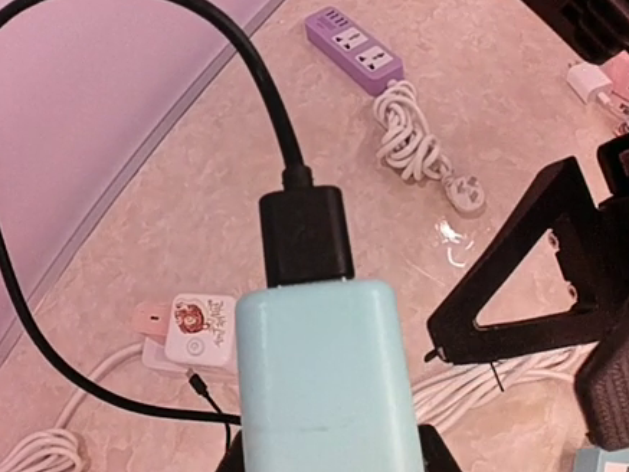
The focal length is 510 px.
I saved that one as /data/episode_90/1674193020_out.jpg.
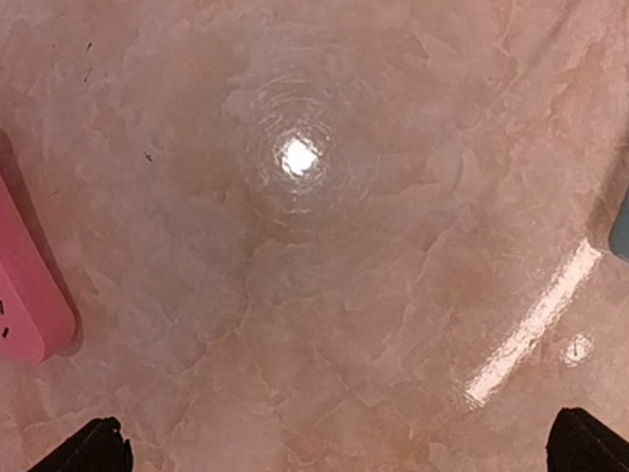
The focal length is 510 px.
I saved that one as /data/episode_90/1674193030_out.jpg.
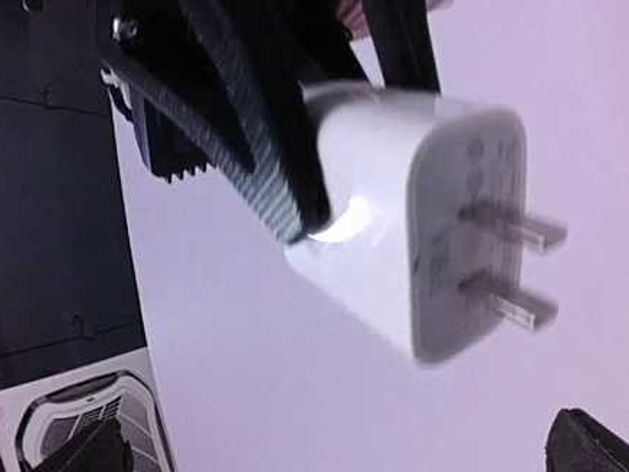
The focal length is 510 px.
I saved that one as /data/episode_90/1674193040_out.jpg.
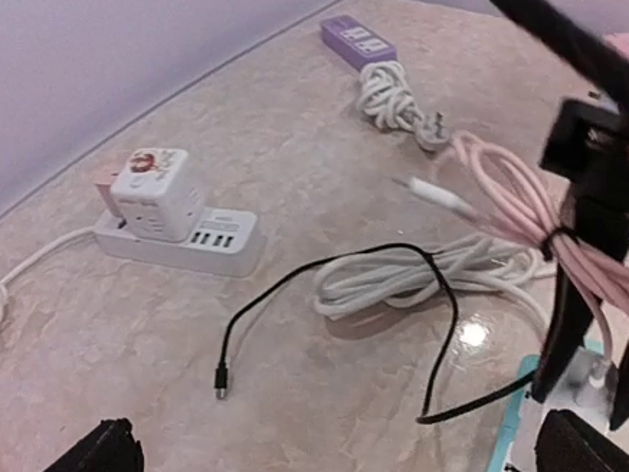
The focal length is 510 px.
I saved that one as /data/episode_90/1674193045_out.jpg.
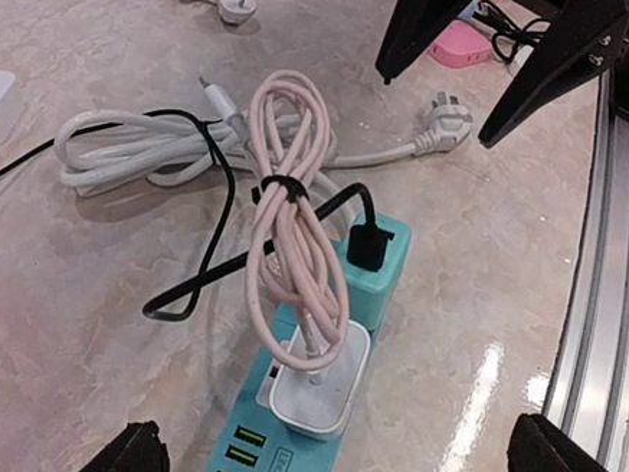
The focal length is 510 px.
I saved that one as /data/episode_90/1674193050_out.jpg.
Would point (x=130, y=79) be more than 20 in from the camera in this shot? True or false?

false

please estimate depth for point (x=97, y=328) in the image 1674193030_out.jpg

approximately 9.9 in

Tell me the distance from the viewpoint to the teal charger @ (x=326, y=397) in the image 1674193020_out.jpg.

approximately 2.8 in

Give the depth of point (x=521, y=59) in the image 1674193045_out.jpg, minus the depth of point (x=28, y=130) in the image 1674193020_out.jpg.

6.4 in

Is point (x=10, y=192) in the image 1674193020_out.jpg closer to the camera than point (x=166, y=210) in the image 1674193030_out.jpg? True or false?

false

